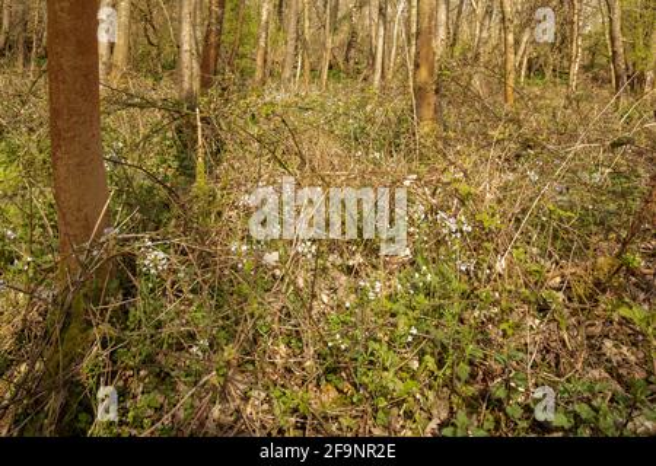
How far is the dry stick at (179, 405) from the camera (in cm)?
217.8
